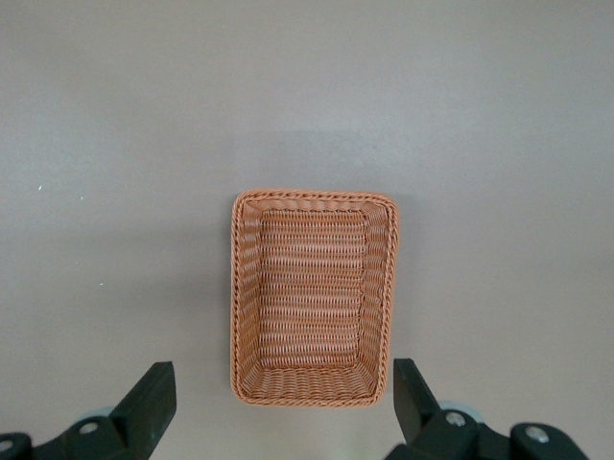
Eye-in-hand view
distance the basket located at <316, 298> and the spot at <132, 208>
Answer in a sentence.
A straight line from the basket located at <316, 298> to the spot at <132, 208> would be 32.7 cm long.

distance the spot at <427, 402> and the spot at <189, 121>
Answer in a sentence.
A straight line from the spot at <427, 402> to the spot at <189, 121> would be 55.1 cm long.

distance the spot at <176, 219> and the spot at <207, 416>
Answer in a sentence.
A straight line from the spot at <176, 219> to the spot at <207, 416> would be 34.6 cm long.

distance the spot at <298, 426> and the spot at <585, 207>
Answer in a sentence.
A straight line from the spot at <298, 426> to the spot at <585, 207> would be 60.3 cm long.

What's the range from the camera to the basket located at <316, 298>? Answer in a sentence.
The z-distance from the camera to the basket located at <316, 298> is 61.1 cm.

For the spot at <427, 402> and the spot at <298, 426>, which is farther from the camera? Answer in a sentence.
As for the spot at <427, 402> and the spot at <298, 426>, the farther away is the spot at <298, 426>.

Camera distance of the spot at <132, 208>? Answer in a sentence.
The camera sees the spot at <132, 208> at a depth of 58.7 cm.

